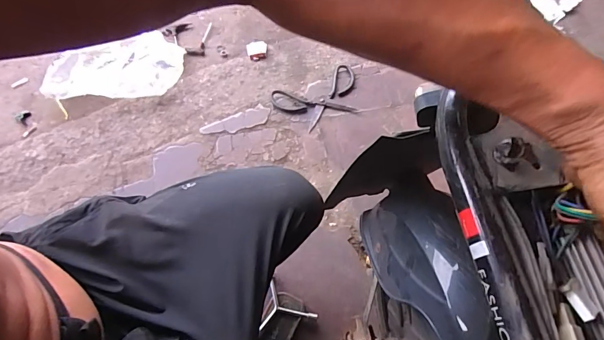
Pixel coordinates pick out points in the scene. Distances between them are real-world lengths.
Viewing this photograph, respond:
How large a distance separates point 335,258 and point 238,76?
549mm

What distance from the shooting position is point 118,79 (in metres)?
1.079

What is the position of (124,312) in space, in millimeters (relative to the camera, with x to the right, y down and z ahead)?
(-207, 167, 447)

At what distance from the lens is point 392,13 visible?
0.174m

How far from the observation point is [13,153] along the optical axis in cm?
89.4

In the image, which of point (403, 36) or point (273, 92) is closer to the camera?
point (403, 36)

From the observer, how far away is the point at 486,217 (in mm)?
216

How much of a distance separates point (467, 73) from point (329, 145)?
0.709 meters

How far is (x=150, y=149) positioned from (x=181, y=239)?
1.575 ft

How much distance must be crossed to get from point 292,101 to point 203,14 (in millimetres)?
515

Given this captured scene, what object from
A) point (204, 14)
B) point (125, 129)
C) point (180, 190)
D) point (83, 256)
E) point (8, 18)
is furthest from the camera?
point (204, 14)

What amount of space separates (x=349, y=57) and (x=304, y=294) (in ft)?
2.122

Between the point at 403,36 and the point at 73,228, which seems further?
the point at 73,228

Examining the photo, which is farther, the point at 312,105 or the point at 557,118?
the point at 312,105

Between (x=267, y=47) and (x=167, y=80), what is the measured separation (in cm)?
29.1

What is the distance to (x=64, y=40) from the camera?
0.175 m

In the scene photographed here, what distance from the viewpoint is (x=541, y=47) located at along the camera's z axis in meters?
0.167

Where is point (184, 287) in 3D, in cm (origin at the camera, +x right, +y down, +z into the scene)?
(-14.2, 14.3, 46.4)

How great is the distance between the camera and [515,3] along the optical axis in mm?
171

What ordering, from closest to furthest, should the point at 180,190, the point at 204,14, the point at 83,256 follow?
the point at 83,256 → the point at 180,190 → the point at 204,14

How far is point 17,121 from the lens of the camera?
97.5 cm

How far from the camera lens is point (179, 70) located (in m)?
1.025

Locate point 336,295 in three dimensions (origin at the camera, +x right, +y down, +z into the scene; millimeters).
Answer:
(68, 248, 756)
